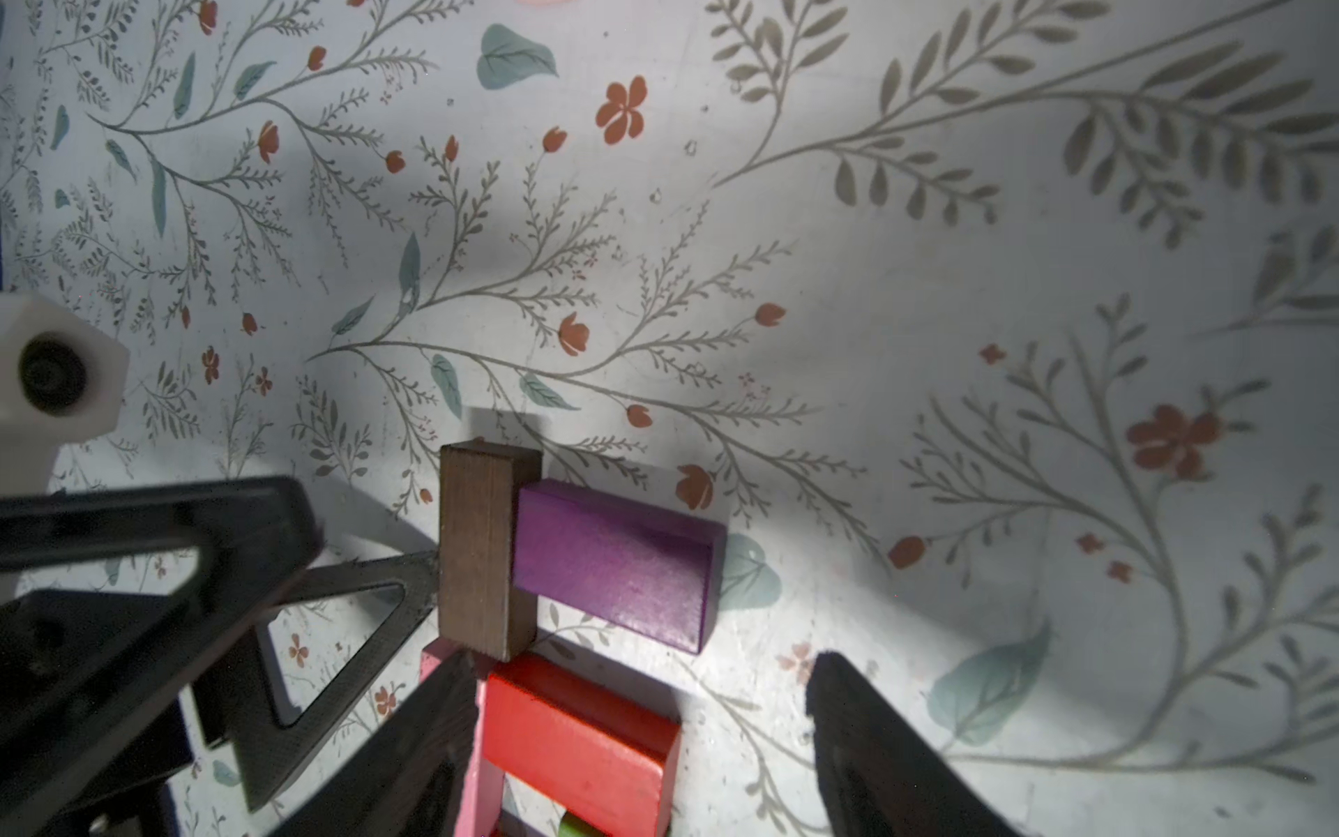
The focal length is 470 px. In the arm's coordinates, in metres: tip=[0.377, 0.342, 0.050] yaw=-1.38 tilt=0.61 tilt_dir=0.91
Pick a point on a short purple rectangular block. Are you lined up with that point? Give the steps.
Short purple rectangular block: at (616, 566)
Spot straight below the gripper: (692, 626)
Offset right in the image ≈ -0.021 m
Offset up in the image ≈ 0.011 m
Image right, in the arm's axes = (cos(yaw), sin(yaw)) = (cos(-1.38), sin(-1.38)) = (0.190, -0.982)
Image up, in the arm's axes = (-sin(yaw), cos(yaw)) = (0.982, 0.190)
Move = offset right × image right + offset up × image up = -0.021 × (0.190, -0.982) + 0.011 × (0.982, 0.190) = (0.007, 0.023) m
New position = tip + move = (0.377, 0.342) + (0.007, 0.023) = (0.384, 0.365) m
Distance to move = √(0.007² + 0.023²) = 0.024 m
Lined up (within 0.02 m)? 0.024 ≥ 0.02, so no
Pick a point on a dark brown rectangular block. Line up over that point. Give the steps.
Dark brown rectangular block: at (482, 552)
Spot straight below the gripper: (692, 626)
Offset right in the image ≈ -0.069 m
Offset up in the image ≈ 0.008 m
Image right, in the arm's axes = (cos(yaw), sin(yaw)) = (cos(-1.38), sin(-1.38)) = (0.190, -0.982)
Image up, in the arm's axes = (-sin(yaw), cos(yaw)) = (0.982, 0.190)
Move = offset right × image right + offset up × image up = -0.069 × (0.190, -0.982) + 0.008 × (0.982, 0.190) = (-0.005, 0.069) m
New position = tip + move = (0.377, 0.342) + (-0.005, 0.069) = (0.372, 0.411) m
Distance to move = √((-0.005)² + 0.069²) = 0.069 m
Lined up to begin with (within 0.02 m)? 0.069 ≥ 0.02, so no
